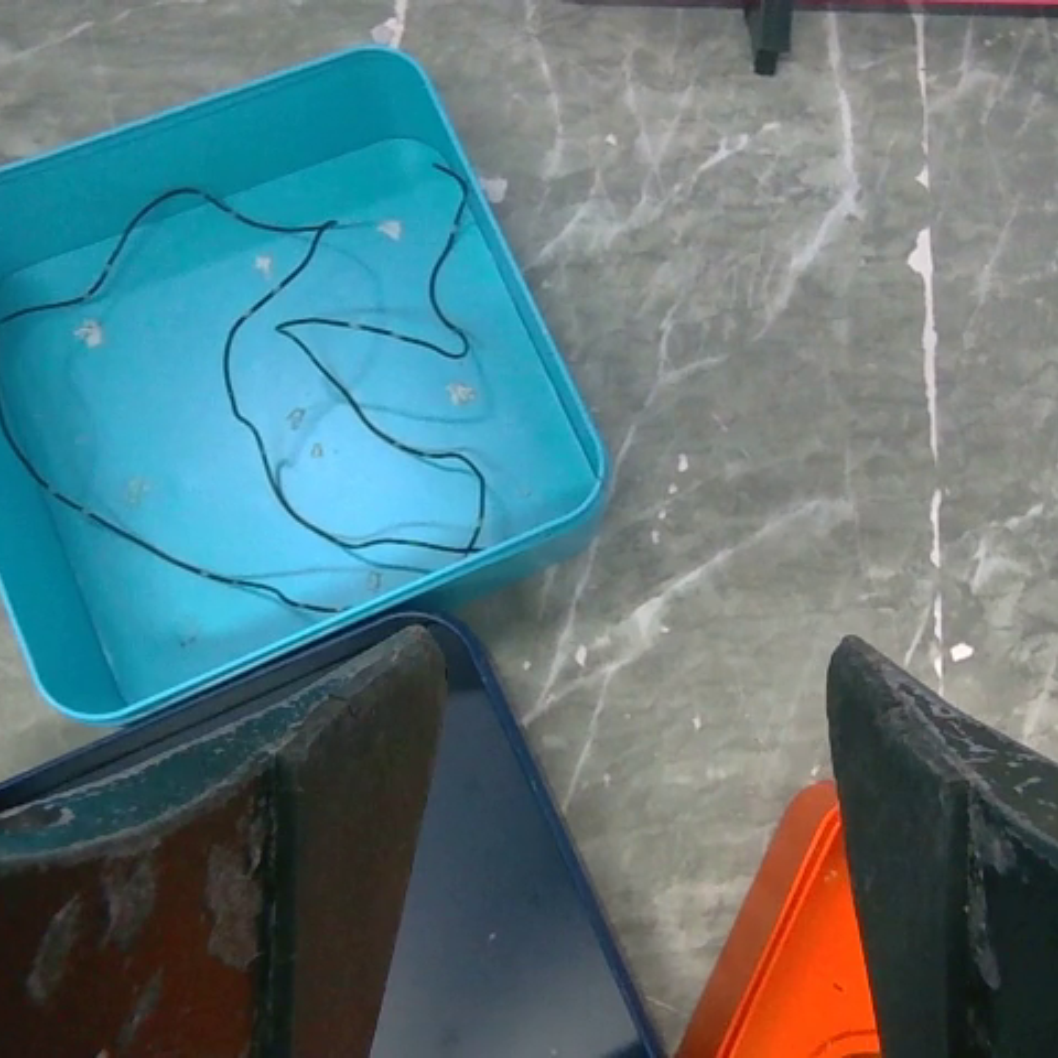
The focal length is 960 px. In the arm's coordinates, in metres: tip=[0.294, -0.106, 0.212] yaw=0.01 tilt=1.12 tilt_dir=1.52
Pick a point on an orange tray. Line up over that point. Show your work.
Orange tray: pixel (787, 1008)
Where the gripper would land: (585, 709)
Gap right in the image: about 0.073 m
Gap up in the image: about -0.102 m
Image right, in the arm's axes = (cos(yaw), sin(yaw)) = (cos(0.01), sin(0.01)) = (1.000, 0.010)
Image up, in the arm's axes = (-sin(yaw), cos(yaw)) = (-0.010, 1.000)
Move = gap right * image right + gap up * image up = 0.073 * (1.000, 0.010) + (-0.102) * (-0.010, 1.000) = (0.074, -0.101) m
Target = tip + move = (0.294, -0.106) + (0.074, -0.101) = (0.368, -0.207) m
Distance to move = sqrt(0.074^2 + (-0.101)^2) = 0.125 m
Already lined up (within 0.02 m)? 0.125 >= 0.02, so no
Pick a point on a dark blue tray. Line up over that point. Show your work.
Dark blue tray: pixel (508, 975)
Where the gripper would land: (585, 709)
Gap right in the image: about -0.024 m
Gap up in the image: about -0.090 m
Image right, in the arm's axes = (cos(yaw), sin(yaw)) = (cos(0.01), sin(0.01)) = (1.000, 0.010)
Image up, in the arm's axes = (-sin(yaw), cos(yaw)) = (-0.010, 1.000)
Move = gap right * image right + gap up * image up = -0.024 * (1.000, 0.010) + (-0.090) * (-0.010, 1.000) = (-0.023, -0.090) m
Target = tip + move = (0.294, -0.106) + (-0.023, -0.090) = (0.271, -0.196) m
Distance to move = sqrt((-0.023)^2 + (-0.090)^2) = 0.093 m
Already lined up (within 0.02 m)? 0.093 >= 0.02, so no
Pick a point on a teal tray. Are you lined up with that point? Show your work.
Teal tray: pixel (139, 236)
Where the gripper would land: (585, 709)
Gap right in the image: about -0.175 m
Gap up in the image: about 0.173 m
Image right, in the arm's axes = (cos(yaw), sin(yaw)) = (cos(0.01), sin(0.01)) = (1.000, 0.010)
Image up, in the arm's axes = (-sin(yaw), cos(yaw)) = (-0.010, 1.000)
Move = gap right * image right + gap up * image up = -0.175 * (1.000, 0.010) + 0.173 * (-0.010, 1.000) = (-0.177, 0.171) m
Target = tip + move = (0.294, -0.106) + (-0.177, 0.171) = (0.117, 0.065) m
Distance to move = sqrt((-0.177)^2 + 0.171^2) = 0.246 m
Lined up (within 0.02 m)? 0.246 >= 0.02, so no
